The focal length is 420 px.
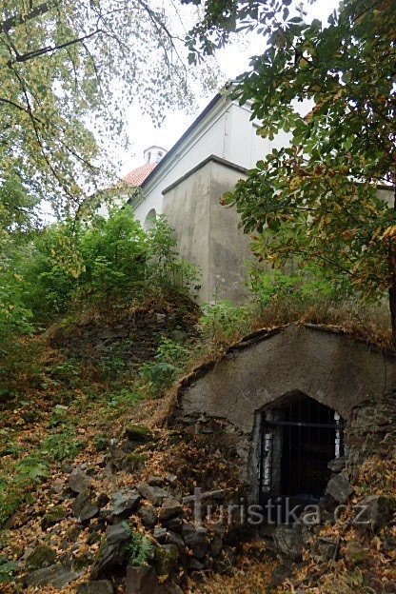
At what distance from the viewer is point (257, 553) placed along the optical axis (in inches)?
188

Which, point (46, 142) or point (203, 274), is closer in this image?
point (46, 142)

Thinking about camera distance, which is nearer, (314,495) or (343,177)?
(343,177)

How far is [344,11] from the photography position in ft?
11.6

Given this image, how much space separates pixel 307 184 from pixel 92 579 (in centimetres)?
424

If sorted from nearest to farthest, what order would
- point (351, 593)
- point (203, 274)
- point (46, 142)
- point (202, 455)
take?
point (351, 593) < point (202, 455) < point (46, 142) < point (203, 274)

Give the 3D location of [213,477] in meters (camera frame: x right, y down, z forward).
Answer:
(0.20, 2.24, 5.19)

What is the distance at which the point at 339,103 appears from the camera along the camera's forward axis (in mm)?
3646

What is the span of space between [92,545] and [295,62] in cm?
494

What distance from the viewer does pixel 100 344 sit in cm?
900

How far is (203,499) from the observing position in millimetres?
4875

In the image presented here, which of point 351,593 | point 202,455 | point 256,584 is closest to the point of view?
point 351,593

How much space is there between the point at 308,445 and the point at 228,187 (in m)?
6.11

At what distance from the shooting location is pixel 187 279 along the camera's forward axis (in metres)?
9.55

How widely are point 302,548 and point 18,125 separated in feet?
23.3

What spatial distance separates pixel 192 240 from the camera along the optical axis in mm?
9695

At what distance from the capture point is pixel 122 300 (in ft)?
31.2

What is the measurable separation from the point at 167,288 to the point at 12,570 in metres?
6.33

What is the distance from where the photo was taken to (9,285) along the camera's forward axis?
8305 mm

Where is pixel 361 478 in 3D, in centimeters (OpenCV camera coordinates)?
(169, 187, 430)

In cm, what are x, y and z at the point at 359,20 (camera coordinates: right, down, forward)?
(151, -260, 391)

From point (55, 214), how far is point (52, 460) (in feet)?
12.3

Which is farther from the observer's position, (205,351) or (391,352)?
(205,351)
